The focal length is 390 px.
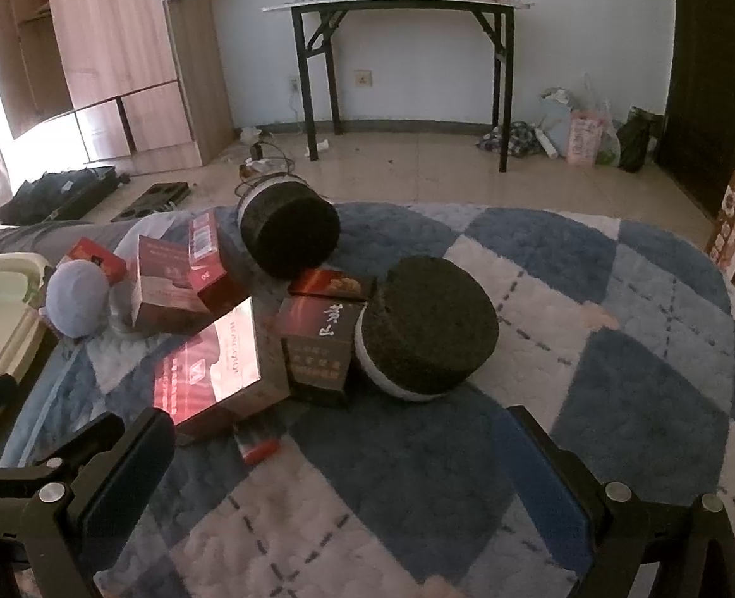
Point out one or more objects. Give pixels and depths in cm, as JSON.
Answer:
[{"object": "blanket", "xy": [397, 231], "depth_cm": 38.7}]

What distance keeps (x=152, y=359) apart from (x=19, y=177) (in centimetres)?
265.5

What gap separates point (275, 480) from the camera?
226 mm

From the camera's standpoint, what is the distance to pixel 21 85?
1.50 metres

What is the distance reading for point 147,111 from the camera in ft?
5.63

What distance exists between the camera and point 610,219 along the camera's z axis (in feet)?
1.27

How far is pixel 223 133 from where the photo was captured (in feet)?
6.87

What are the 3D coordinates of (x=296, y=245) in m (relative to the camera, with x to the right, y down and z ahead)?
(-0.058, -0.044, 0.327)

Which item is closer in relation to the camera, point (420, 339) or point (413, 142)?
point (420, 339)

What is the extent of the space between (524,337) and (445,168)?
1644 mm

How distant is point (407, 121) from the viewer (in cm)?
213.2

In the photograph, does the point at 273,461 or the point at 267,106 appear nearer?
the point at 273,461

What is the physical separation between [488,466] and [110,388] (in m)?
0.31

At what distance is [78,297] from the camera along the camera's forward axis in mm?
303

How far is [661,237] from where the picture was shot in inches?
14.20

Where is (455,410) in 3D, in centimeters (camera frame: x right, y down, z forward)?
(5.9, 7.3, 25.4)

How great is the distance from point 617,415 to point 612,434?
0.02 m

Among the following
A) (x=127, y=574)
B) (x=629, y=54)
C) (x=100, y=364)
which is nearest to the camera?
(x=127, y=574)
